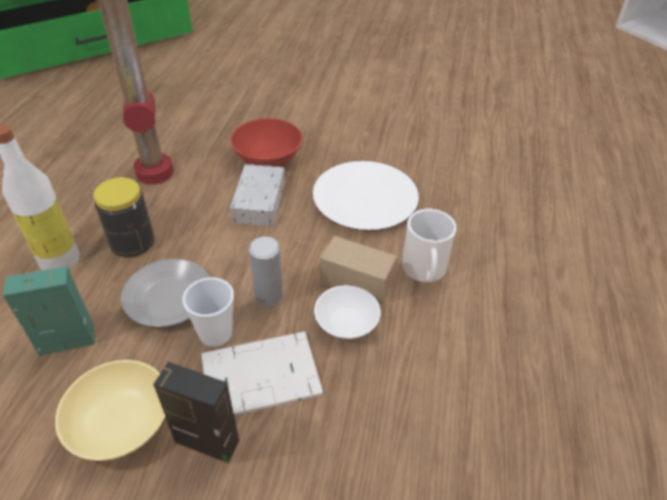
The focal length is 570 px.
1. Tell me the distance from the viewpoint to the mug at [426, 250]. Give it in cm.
103.6 centimeters
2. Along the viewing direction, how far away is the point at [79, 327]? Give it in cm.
93.6 centimeters
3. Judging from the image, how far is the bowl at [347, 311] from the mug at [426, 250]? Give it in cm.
18.1 centimeters
